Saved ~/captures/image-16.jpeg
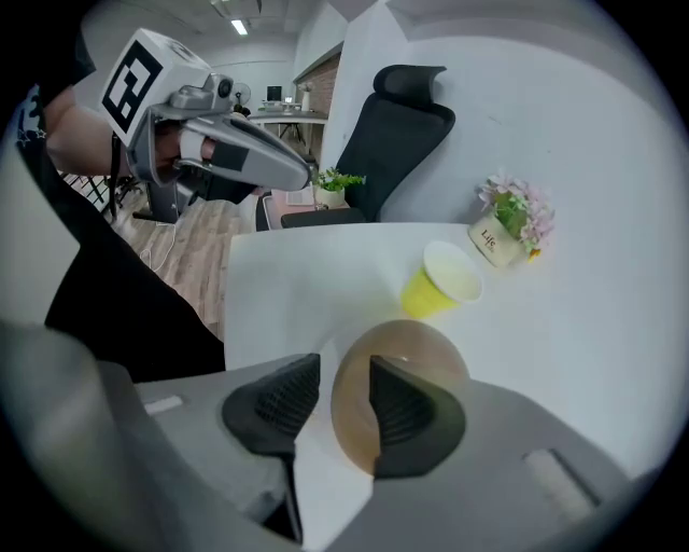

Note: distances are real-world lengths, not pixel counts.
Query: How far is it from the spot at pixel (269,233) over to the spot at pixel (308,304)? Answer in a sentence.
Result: The spot at pixel (269,233) and the spot at pixel (308,304) are 0.125 m apart.
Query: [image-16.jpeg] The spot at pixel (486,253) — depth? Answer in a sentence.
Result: The camera sees the spot at pixel (486,253) at a depth of 0.301 m.
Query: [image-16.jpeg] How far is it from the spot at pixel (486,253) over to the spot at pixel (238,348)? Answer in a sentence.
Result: Going straight from the spot at pixel (486,253) to the spot at pixel (238,348) covers 0.468 m.
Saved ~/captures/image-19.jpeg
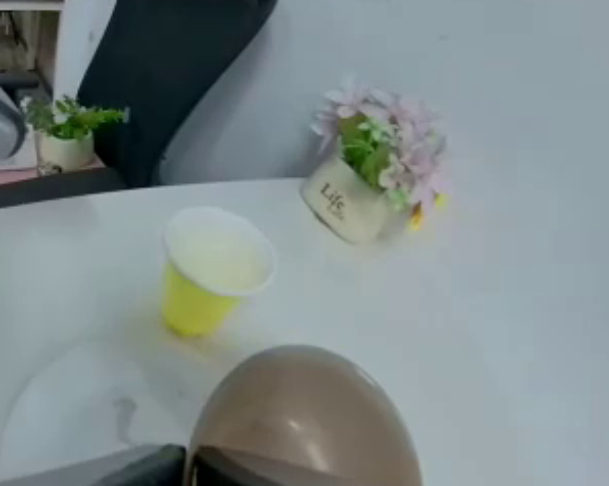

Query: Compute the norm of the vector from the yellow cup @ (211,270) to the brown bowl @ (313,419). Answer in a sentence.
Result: The distance separating the yellow cup @ (211,270) and the brown bowl @ (313,419) is roughly 0.105 m.
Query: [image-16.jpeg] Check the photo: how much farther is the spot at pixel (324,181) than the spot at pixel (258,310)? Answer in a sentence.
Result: The spot at pixel (324,181) is more remote from the camera than the spot at pixel (258,310) by 0.447 m.
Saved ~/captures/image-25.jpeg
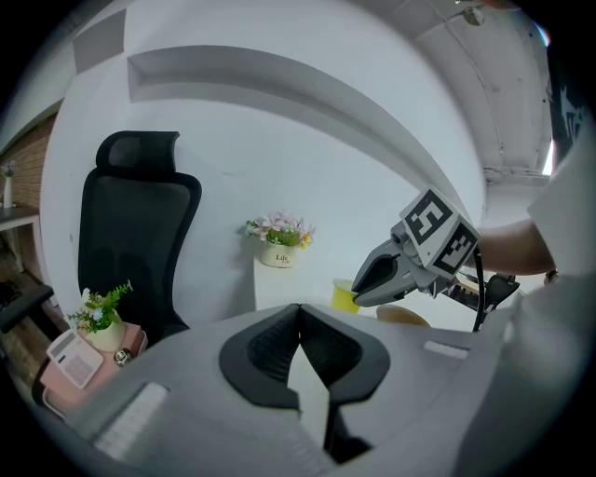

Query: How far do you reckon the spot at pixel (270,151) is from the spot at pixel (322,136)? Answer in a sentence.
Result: As the crow flies, the spot at pixel (270,151) to the spot at pixel (322,136) is 0.241 m.
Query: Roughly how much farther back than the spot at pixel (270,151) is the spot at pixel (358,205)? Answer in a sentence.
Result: Seen from the camera, the spot at pixel (358,205) lies further off than the spot at pixel (270,151) by about 0.176 m.
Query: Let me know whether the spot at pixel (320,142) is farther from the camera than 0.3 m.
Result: Yes.
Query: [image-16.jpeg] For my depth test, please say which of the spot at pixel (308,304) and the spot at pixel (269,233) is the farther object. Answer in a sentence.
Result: Of the spot at pixel (308,304) and the spot at pixel (269,233), the camera is farther from the spot at pixel (269,233).
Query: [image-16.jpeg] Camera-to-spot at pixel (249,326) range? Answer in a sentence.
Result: The distance between the lens and the spot at pixel (249,326) is 0.145 m.
